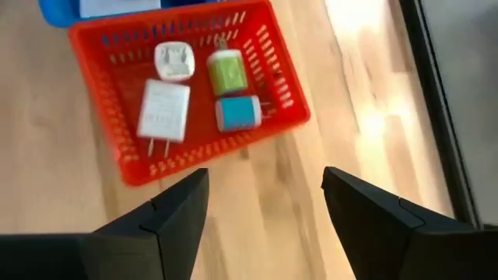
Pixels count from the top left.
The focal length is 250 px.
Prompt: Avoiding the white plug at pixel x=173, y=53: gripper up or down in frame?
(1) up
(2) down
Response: 2

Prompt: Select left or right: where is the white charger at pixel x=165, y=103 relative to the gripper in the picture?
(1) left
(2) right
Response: 1

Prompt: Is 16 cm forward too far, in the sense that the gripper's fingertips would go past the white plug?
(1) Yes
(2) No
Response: 1

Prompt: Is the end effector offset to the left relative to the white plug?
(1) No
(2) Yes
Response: 1

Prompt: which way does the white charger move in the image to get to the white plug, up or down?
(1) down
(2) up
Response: 2

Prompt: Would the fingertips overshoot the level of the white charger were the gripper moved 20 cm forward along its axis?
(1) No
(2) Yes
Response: 2

